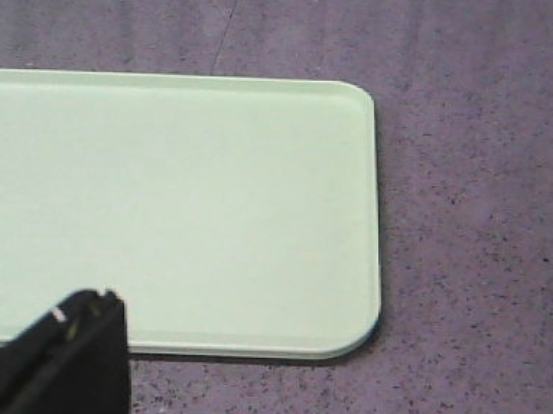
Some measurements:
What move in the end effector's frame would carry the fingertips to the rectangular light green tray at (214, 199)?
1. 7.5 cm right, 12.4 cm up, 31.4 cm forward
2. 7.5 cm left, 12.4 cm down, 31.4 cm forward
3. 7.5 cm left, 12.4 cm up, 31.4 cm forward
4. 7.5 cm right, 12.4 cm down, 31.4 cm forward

2

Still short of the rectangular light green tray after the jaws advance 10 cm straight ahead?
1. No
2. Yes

2

